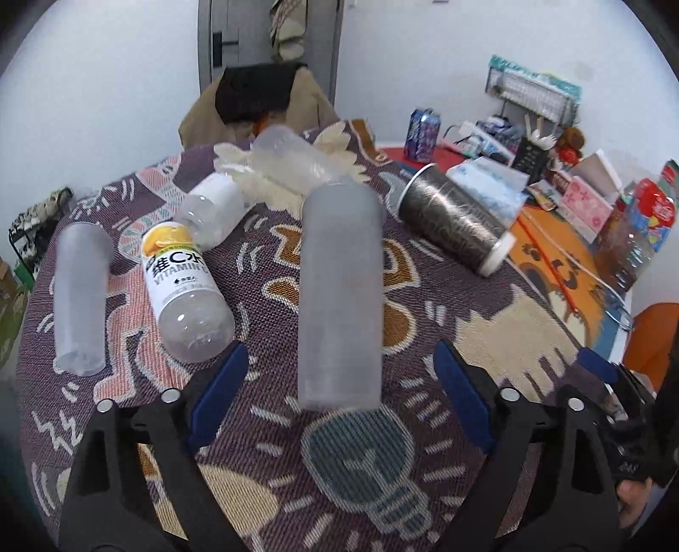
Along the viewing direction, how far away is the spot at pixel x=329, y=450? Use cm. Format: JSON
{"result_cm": 16}
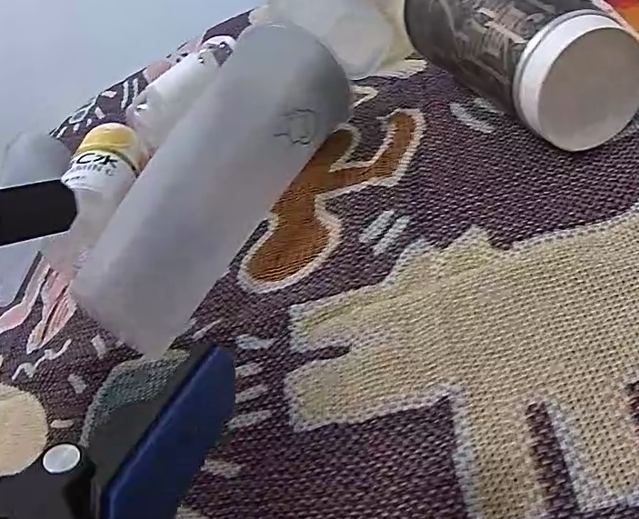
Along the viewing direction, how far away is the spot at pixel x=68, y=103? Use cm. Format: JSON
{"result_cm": 203}
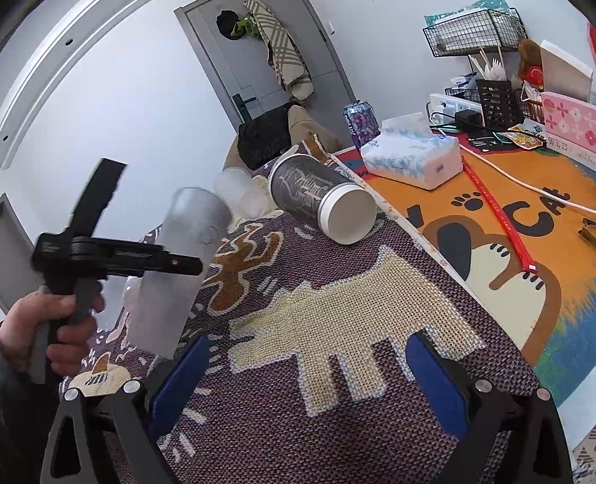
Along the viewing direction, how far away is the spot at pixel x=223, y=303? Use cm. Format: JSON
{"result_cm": 27}
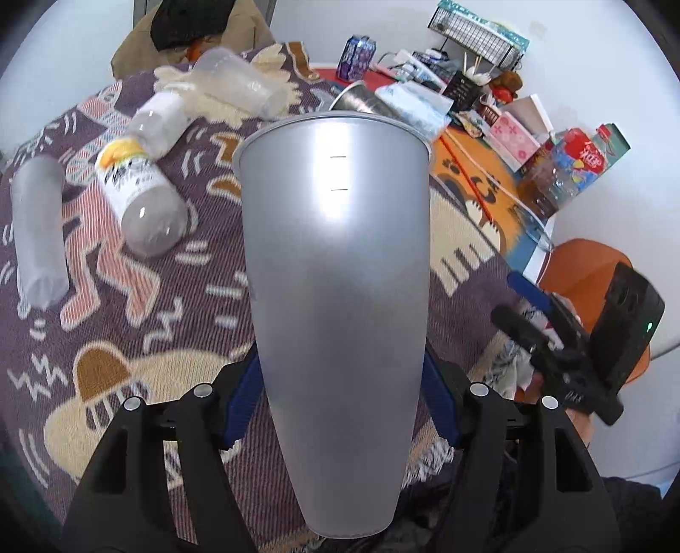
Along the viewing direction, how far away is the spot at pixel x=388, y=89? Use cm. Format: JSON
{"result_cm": 39}
